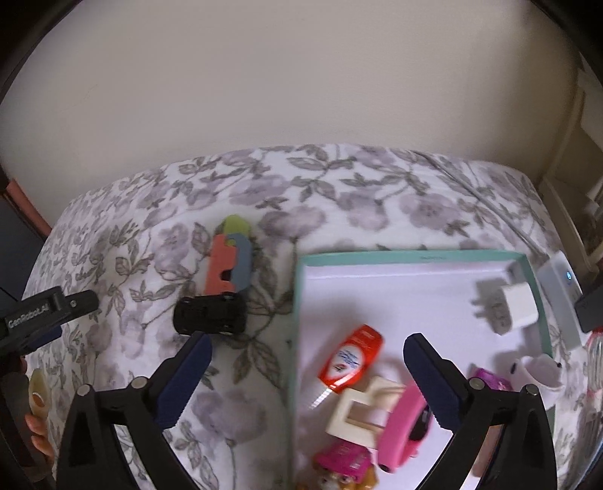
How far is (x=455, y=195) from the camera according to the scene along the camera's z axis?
24.0 cm

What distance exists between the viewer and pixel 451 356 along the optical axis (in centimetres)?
15.2

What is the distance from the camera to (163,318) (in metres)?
0.207

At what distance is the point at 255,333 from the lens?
0.190 m

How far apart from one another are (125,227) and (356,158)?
1.251 ft

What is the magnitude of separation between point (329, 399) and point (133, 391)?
13.6cm

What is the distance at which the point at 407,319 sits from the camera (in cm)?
17.5

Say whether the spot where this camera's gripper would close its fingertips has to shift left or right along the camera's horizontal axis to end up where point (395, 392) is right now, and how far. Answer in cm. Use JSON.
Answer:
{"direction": "right", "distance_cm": 5.5}

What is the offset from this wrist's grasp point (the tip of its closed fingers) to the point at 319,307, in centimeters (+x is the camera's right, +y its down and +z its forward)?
(1.0, -0.1, 6.2)

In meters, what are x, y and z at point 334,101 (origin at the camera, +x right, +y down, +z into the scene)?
(0.042, -0.238, 0.276)

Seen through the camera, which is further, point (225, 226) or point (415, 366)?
point (225, 226)

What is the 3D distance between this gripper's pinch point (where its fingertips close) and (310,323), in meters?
0.057

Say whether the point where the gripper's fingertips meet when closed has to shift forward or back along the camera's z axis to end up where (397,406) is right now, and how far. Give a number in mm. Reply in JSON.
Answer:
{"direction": "back", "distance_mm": 20}

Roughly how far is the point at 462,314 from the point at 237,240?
0.223 m

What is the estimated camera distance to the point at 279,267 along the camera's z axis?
0.718 ft

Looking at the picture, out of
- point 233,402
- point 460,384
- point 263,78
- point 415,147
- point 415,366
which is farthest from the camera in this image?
point 415,147

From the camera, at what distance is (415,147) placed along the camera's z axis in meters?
0.310

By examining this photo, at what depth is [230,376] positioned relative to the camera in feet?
0.563

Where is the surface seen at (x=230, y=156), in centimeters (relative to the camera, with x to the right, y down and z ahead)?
(-12.2, -17.8, 33.7)

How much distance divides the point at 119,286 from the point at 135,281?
0.036 metres

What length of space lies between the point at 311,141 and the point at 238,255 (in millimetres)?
237

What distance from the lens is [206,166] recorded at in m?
0.338

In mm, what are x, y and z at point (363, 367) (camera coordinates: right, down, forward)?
(40, 70, 145)

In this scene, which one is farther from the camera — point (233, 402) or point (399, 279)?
point (399, 279)

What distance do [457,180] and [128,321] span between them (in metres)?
0.455

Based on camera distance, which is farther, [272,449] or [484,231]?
[484,231]

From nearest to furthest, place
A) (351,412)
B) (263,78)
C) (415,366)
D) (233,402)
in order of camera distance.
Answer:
(415,366), (351,412), (233,402), (263,78)
